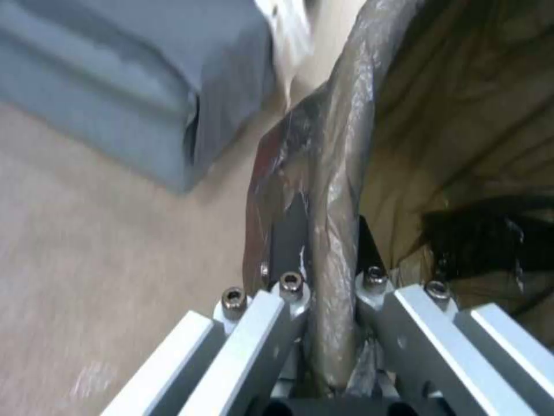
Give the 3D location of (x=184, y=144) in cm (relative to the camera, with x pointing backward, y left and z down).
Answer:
(-56.4, 18.5, -10.0)

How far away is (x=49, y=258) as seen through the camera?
1.705ft

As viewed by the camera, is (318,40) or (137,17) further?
(318,40)

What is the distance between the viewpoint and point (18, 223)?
54.8 cm

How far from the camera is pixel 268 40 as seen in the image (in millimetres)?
746

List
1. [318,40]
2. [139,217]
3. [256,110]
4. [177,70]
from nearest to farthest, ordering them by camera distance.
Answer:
[177,70], [139,217], [256,110], [318,40]

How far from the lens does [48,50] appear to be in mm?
586

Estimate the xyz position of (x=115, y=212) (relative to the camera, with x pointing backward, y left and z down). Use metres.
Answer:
(-0.619, 0.357, 0.003)

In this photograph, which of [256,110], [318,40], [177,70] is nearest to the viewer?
[177,70]

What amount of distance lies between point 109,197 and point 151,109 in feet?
0.662

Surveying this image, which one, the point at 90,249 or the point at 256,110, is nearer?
the point at 90,249

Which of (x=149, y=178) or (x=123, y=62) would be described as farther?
(x=149, y=178)

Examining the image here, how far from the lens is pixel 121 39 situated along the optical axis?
51.9 cm

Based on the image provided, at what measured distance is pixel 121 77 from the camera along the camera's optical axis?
54.9 centimetres

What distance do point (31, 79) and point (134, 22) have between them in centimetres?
32.7

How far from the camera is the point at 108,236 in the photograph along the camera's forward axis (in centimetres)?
58.0

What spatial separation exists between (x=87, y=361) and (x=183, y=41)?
44.5cm

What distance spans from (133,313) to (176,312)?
0.072m

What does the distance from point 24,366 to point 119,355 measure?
0.123 metres

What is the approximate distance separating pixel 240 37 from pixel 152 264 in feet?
1.370

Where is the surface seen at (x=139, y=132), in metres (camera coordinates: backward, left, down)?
(-0.610, 0.298, -0.127)

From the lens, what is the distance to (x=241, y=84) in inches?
25.80

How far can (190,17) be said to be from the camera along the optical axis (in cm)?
63.3
